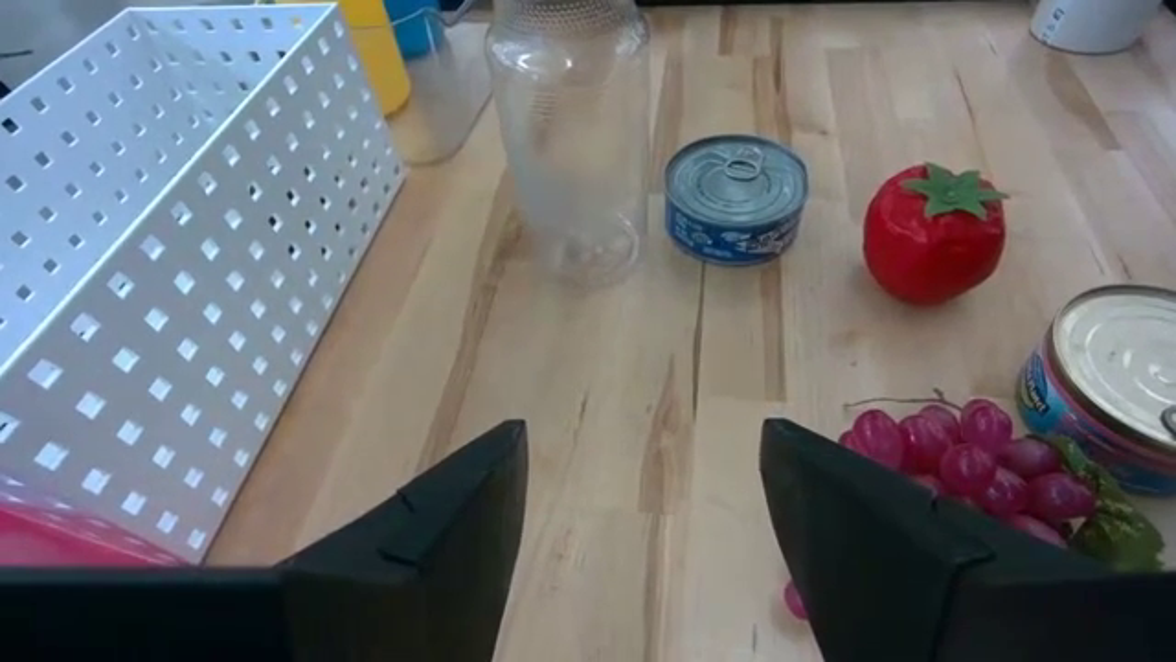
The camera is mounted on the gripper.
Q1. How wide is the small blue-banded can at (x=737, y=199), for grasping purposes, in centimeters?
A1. about 7.9 cm

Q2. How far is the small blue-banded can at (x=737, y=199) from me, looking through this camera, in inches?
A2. about 13.3 in

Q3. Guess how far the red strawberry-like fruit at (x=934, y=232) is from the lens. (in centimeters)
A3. about 28.2 cm

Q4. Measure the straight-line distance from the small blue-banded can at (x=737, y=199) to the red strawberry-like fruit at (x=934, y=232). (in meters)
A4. about 0.102 m

